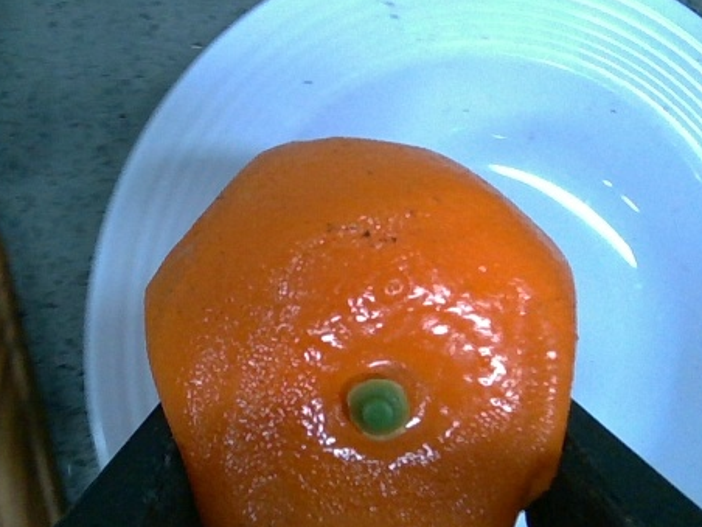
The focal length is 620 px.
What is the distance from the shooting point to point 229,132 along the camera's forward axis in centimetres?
15.7

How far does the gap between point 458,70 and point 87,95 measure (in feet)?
0.363

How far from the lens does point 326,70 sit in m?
0.168

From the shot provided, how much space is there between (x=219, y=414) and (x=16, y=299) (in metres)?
0.122

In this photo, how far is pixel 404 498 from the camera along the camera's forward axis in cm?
7.8

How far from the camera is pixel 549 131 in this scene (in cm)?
19.5

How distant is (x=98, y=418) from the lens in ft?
0.459

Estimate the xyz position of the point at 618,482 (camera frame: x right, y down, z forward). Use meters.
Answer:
(0.032, 0.026, 0.075)

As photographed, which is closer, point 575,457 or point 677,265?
point 575,457

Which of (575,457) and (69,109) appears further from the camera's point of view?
(69,109)

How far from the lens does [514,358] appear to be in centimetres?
7.8

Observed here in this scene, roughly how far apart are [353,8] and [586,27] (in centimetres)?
6.9

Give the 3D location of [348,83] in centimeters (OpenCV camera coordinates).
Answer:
(-0.1, -4.9, 17.0)

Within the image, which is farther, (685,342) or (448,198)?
(685,342)

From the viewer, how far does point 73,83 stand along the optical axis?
183mm

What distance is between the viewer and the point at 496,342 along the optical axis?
77 millimetres

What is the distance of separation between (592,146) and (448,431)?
5.80 inches

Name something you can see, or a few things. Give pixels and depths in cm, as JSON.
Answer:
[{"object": "orange", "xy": [370, 361], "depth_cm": 7.6}]
